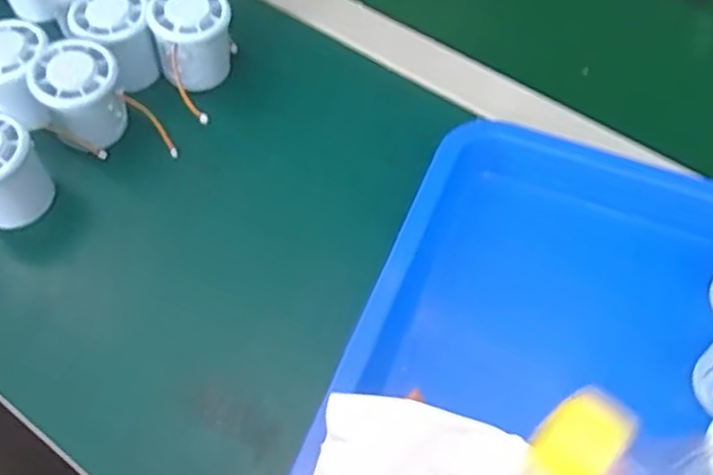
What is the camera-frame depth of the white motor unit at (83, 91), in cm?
50.9
